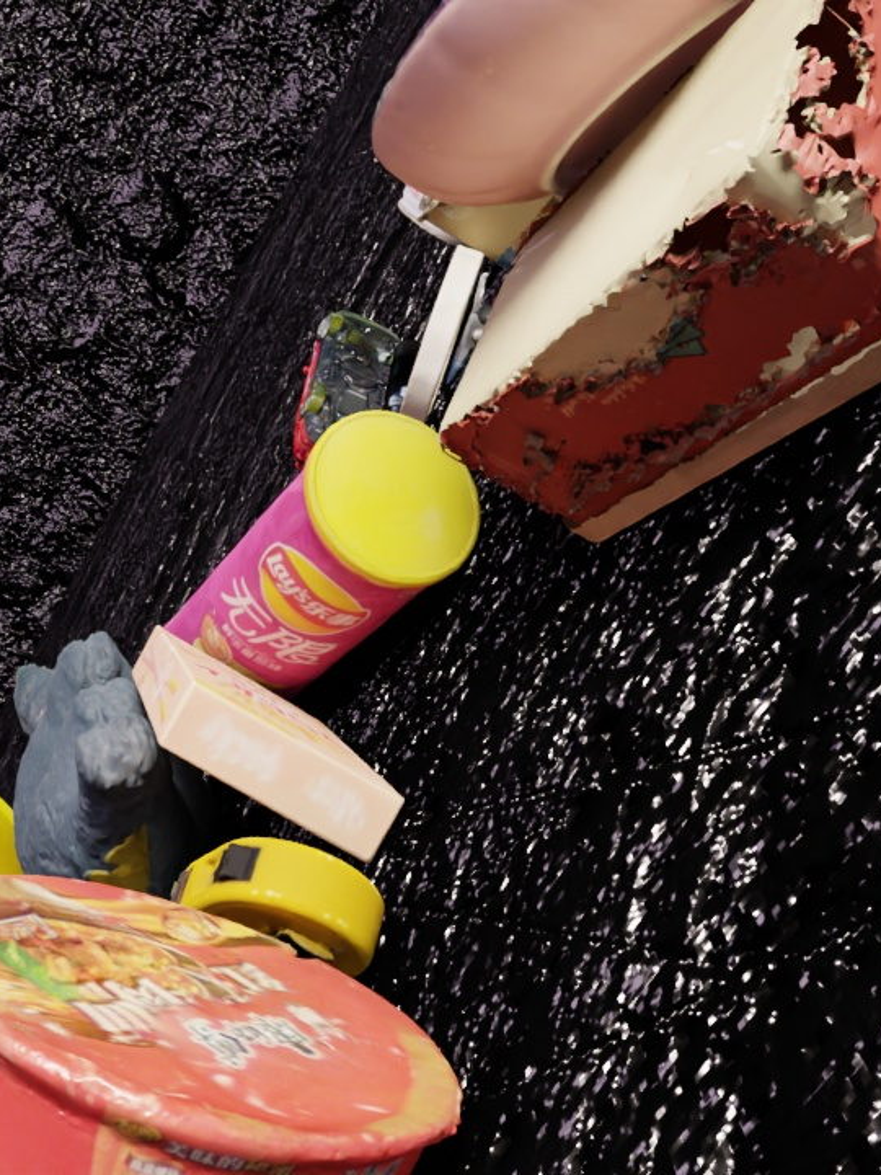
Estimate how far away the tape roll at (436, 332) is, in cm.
70.7
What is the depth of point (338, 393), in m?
0.797
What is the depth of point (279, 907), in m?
0.443
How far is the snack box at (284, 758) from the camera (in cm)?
56.4
